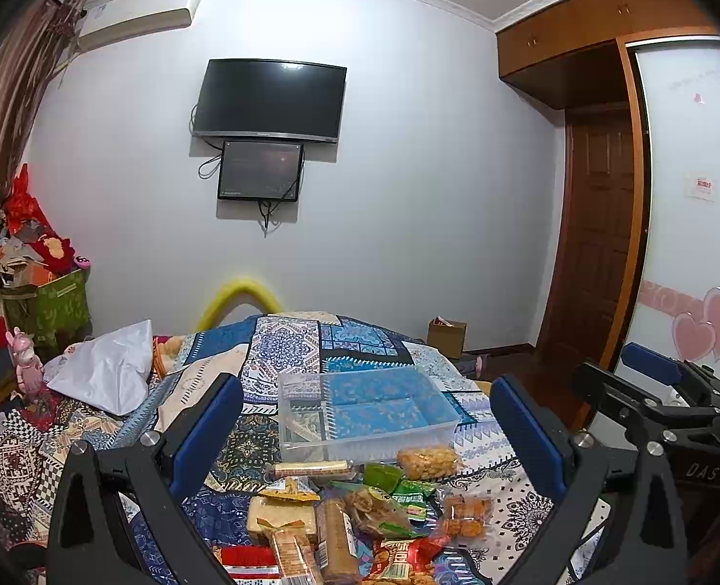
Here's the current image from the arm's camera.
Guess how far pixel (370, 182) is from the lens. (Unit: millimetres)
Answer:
~1468 millimetres
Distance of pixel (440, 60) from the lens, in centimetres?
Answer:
~135.1 centimetres
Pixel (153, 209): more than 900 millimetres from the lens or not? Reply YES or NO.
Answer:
YES
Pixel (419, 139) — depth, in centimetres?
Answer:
~146.9 centimetres
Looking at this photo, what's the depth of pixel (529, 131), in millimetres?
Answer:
~1640 millimetres
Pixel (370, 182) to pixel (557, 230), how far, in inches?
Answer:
~58.8 inches
